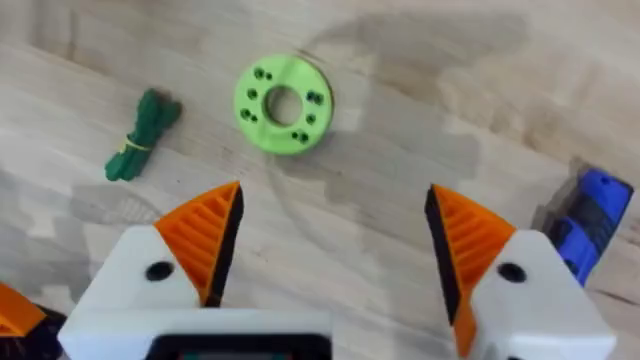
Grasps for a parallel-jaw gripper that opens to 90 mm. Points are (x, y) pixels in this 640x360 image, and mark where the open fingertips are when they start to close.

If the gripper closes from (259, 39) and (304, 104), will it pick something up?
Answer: No

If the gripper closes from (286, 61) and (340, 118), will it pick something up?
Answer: No

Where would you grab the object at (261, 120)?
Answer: [[251, 53], [284, 103]]

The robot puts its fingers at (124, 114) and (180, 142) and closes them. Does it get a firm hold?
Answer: Yes

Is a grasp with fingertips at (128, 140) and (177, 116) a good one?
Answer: No

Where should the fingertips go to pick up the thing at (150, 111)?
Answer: [[124, 125], [164, 151]]

